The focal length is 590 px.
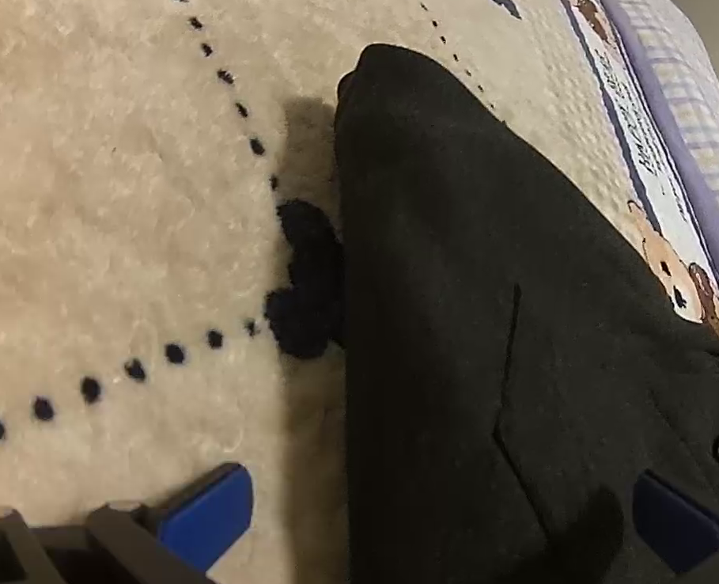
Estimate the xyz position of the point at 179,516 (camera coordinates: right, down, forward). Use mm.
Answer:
(-34, 40, 101)

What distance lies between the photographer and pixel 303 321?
18.2cm

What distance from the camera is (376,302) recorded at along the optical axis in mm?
161

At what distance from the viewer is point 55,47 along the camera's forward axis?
156 mm

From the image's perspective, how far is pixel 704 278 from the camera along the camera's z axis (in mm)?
554

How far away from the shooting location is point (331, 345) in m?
0.186

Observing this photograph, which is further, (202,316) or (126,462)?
(202,316)

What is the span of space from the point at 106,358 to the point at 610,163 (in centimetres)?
49.8

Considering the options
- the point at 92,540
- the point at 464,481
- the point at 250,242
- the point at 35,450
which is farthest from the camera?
the point at 250,242

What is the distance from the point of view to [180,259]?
0.161 metres

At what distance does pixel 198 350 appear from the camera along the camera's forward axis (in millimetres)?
153

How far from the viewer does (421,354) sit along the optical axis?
5.84 inches

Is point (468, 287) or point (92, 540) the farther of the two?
point (468, 287)

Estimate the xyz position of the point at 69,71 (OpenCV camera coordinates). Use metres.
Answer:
(-0.090, -0.067, 0.157)

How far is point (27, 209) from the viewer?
0.437 ft

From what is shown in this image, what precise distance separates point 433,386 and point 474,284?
35mm

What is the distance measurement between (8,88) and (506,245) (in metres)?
0.157

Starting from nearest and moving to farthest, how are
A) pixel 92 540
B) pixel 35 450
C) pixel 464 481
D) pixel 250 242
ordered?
pixel 92 540 → pixel 35 450 → pixel 464 481 → pixel 250 242

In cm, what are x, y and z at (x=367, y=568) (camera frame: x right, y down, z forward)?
(0.0, 6.8, 13.5)

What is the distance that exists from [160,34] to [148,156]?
5.6 centimetres

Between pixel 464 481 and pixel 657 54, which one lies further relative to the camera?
pixel 657 54

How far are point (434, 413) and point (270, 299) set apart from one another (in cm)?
6.4

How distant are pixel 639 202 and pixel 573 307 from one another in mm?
395
